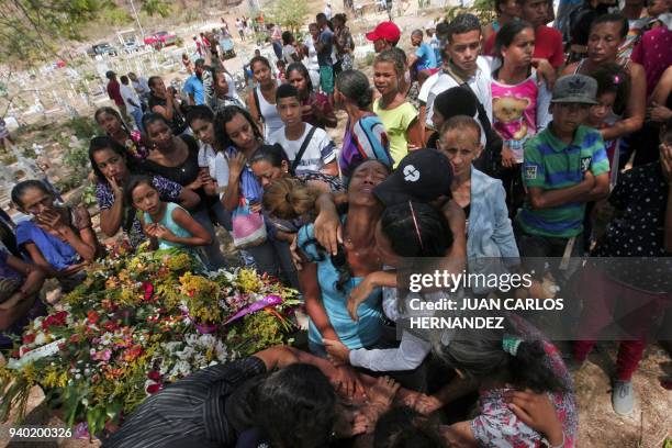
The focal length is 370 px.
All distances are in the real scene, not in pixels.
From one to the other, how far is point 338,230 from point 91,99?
20.0 metres

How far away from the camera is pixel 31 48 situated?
29.8 ft

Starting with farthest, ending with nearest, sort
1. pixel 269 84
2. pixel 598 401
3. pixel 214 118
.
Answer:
pixel 269 84 → pixel 214 118 → pixel 598 401

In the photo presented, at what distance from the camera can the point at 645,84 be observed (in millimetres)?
3023

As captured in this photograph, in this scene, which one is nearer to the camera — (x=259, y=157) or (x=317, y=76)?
(x=259, y=157)

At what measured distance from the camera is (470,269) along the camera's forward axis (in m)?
2.40

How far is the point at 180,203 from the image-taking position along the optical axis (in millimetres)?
3605

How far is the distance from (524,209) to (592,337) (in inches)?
42.8

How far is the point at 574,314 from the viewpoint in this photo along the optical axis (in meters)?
3.17

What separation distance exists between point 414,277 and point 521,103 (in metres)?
2.33

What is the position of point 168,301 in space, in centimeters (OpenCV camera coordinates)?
(-112, 52, 250)

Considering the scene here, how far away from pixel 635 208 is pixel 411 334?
5.42 ft

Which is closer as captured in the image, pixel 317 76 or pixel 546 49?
pixel 546 49

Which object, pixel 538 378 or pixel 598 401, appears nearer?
pixel 538 378

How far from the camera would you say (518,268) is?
8.54 feet

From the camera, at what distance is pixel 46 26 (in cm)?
837

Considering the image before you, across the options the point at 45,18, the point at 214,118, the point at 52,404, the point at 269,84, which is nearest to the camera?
the point at 52,404

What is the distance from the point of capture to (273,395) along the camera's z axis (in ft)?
5.13

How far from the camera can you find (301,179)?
2.96 metres

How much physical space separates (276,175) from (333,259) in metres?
1.07

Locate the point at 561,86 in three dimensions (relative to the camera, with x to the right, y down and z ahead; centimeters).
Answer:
(155, -95, 257)

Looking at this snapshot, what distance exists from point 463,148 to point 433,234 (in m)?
0.87

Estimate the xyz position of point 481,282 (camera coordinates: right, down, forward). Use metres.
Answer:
(0.95, 0.38, 2.45)
